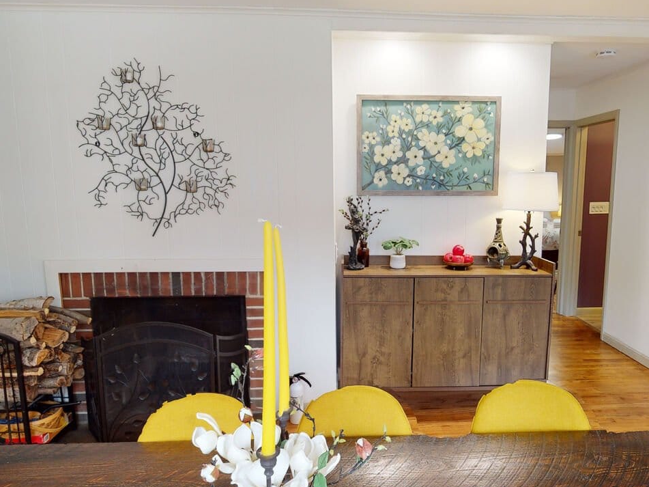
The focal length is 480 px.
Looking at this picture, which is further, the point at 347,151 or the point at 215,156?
the point at 347,151

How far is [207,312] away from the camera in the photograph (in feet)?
9.78

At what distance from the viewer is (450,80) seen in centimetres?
328

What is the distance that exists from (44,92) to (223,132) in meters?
1.01

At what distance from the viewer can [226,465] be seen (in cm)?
90

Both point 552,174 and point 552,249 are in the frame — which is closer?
point 552,174

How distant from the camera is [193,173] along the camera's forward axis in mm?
2875

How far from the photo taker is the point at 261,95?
281 cm

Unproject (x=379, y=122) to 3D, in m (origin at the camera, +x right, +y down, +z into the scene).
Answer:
(0.41, -0.85, 3.32)

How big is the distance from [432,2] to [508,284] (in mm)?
1772

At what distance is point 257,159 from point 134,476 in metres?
1.90

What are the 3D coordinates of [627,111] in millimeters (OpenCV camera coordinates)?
(2618, -1135, 3847)

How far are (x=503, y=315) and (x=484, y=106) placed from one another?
1.46m

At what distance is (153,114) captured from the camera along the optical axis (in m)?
2.83

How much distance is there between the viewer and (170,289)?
296 cm

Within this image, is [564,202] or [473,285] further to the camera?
[564,202]

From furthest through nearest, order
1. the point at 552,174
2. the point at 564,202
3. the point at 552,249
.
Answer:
the point at 552,249, the point at 564,202, the point at 552,174

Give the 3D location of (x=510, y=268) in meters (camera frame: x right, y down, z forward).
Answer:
(1.32, 0.17, 3.23)

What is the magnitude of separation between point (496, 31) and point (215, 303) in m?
2.34

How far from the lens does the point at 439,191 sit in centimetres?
335

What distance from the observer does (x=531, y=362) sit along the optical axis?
3098 mm

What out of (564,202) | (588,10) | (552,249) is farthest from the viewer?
(552,249)

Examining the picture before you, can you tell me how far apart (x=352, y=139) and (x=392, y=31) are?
2.72ft
